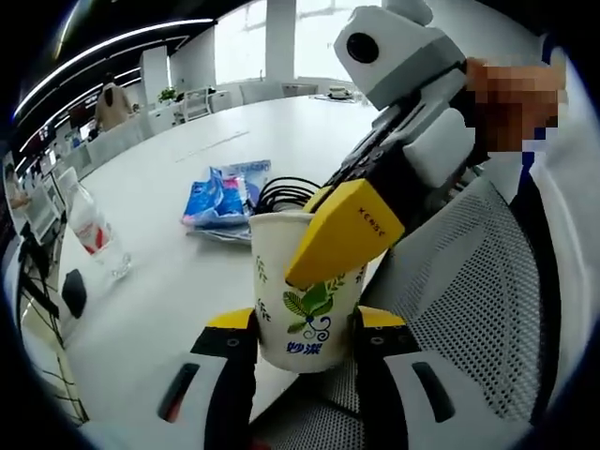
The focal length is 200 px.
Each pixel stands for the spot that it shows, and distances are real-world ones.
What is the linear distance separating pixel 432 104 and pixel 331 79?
2.906 m

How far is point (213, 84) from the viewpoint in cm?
344.7

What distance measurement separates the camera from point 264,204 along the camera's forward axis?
283 mm

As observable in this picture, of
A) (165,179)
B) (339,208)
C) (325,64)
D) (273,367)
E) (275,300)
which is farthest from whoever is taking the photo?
(325,64)

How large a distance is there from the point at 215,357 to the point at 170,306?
176mm

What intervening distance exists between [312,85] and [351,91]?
1.019 m

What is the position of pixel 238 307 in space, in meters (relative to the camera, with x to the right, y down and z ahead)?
(-0.072, 0.090, 0.191)

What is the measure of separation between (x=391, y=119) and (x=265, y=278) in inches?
4.43

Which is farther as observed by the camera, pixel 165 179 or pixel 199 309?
pixel 165 179

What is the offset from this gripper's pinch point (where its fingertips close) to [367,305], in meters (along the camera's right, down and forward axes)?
(0.071, 0.041, 0.076)

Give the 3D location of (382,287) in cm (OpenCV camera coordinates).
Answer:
(9.0, 7.4, 21.0)

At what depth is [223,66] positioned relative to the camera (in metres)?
3.059

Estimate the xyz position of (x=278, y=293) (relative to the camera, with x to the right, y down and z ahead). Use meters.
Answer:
(-0.012, 0.032, 0.085)

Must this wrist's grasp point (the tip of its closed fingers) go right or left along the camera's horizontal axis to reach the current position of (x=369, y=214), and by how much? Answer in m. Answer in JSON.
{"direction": "right", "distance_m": 0.024}

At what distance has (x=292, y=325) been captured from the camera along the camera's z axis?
3.32 inches

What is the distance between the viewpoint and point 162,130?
2.277 metres

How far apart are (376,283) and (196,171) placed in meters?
0.446

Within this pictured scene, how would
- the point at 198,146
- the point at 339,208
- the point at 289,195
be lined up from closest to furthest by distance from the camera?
1. the point at 339,208
2. the point at 289,195
3. the point at 198,146

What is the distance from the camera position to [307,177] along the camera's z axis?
1.275 feet

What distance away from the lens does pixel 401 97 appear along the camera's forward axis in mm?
96

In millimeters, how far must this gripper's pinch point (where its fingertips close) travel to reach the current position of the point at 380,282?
134

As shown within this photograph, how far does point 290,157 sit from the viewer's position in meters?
0.456

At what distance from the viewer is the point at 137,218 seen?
11.27 inches

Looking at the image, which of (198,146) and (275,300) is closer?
(275,300)

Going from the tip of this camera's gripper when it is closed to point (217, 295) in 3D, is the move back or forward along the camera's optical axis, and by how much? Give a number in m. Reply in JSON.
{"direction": "forward", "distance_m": 0.074}

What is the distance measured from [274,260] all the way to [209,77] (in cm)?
530.9
